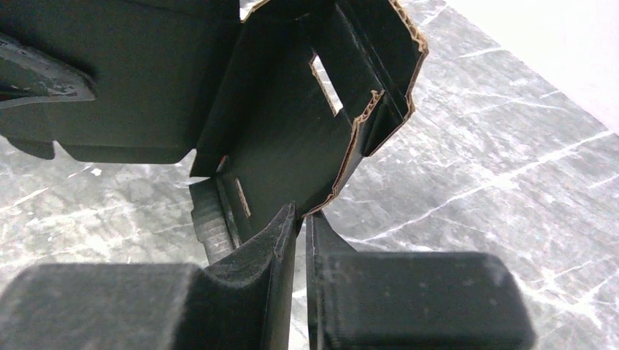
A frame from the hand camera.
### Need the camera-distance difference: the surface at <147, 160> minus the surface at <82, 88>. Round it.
About 7 centimetres.

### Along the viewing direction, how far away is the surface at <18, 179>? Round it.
About 26 centimetres.

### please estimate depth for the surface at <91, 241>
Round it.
About 24 centimetres.

